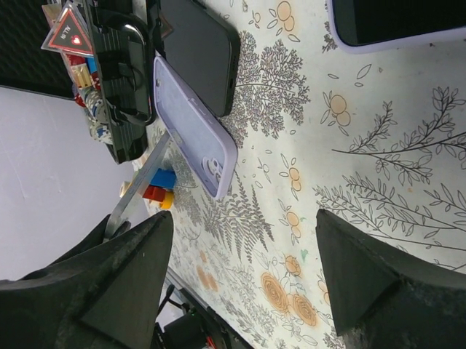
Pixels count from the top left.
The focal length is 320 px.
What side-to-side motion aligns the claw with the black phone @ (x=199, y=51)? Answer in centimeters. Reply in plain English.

Probably 3.5 centimeters to the left.

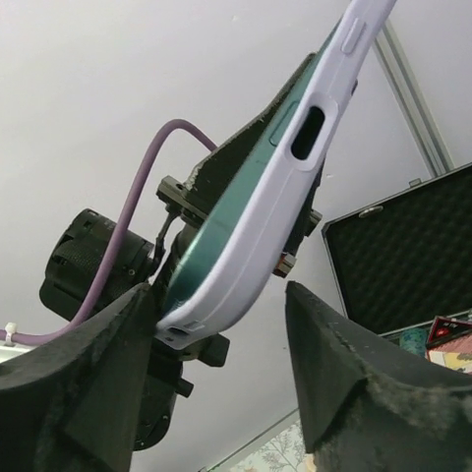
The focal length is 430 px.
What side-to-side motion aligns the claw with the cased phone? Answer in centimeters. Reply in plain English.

Probably 1.3 centimeters to the right.

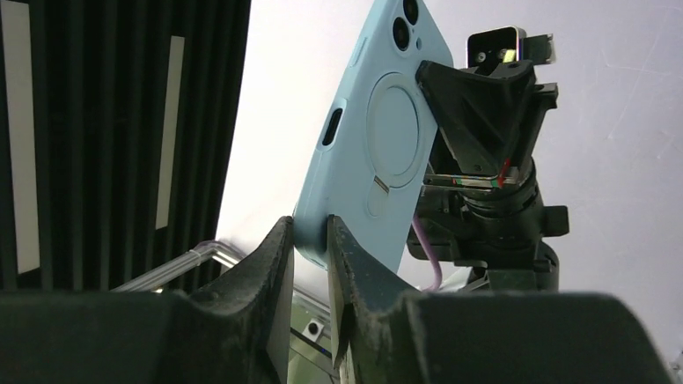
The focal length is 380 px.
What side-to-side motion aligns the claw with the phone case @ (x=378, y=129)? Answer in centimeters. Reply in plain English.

Probably 3.1 centimeters to the right.

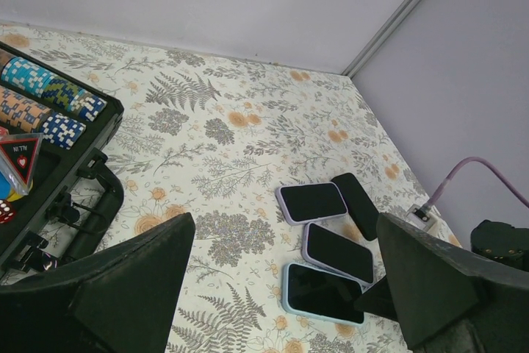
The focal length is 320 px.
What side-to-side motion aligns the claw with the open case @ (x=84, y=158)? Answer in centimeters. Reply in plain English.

Probably 23.5 centimeters to the left.

